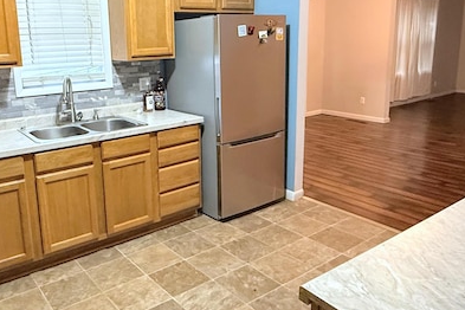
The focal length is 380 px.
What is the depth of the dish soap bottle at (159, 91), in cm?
357.4
